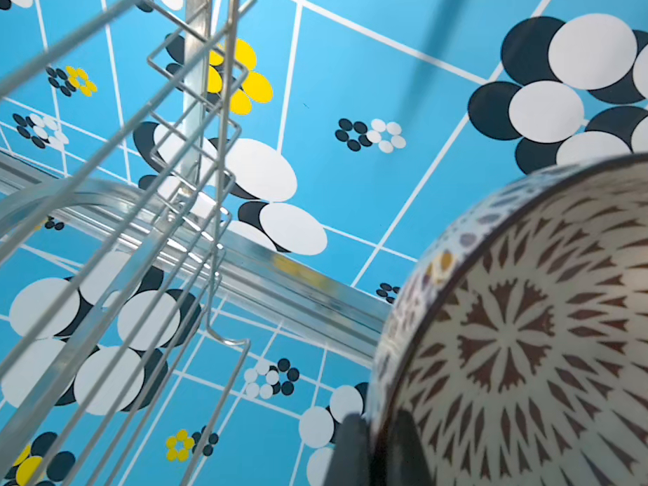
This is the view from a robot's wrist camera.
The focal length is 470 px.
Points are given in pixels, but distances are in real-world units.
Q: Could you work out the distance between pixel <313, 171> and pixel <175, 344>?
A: 12.6 in.
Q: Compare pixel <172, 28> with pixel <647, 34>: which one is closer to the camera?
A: Pixel <647, 34>.
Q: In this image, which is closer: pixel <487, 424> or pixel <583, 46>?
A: Pixel <487, 424>.
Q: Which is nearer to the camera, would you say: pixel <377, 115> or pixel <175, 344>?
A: Pixel <377, 115>.
